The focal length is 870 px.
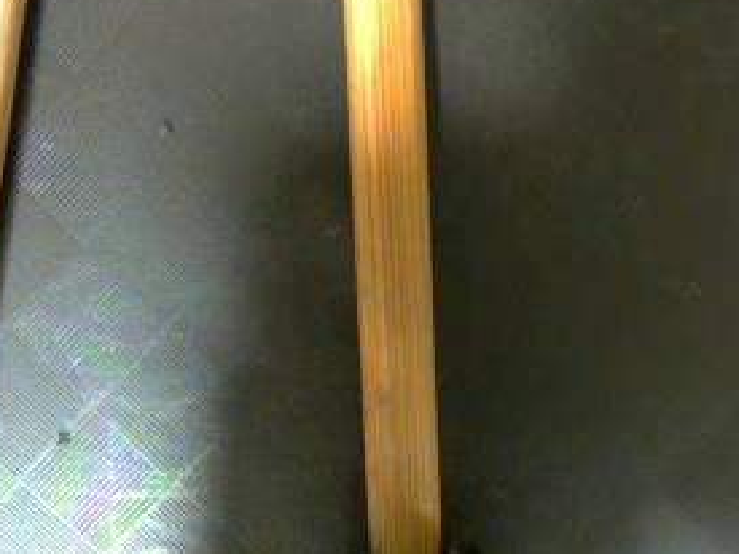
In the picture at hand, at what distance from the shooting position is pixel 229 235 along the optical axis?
0.305ft

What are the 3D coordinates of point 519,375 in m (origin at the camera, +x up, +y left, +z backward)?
(-0.011, -0.016, -0.093)

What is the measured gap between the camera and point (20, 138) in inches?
3.68

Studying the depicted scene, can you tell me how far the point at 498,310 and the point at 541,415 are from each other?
12 mm

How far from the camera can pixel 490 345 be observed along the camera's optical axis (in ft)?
0.30

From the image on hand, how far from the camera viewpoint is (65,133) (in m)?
0.09

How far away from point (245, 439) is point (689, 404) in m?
0.05

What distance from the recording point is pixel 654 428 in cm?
9.2

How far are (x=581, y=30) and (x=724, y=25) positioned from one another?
0.01 metres

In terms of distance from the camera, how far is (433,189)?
0.298ft

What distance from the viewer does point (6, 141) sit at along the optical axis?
0.09m

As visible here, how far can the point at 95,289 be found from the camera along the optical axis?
9.5cm

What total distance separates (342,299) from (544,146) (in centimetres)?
2.6

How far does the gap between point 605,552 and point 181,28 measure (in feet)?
0.24

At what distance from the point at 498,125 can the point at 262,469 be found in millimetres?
45

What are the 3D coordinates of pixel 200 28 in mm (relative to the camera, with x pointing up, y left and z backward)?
(25, 17, -91)

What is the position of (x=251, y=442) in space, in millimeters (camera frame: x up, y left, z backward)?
(-18, 13, -96)

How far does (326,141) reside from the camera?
91 mm
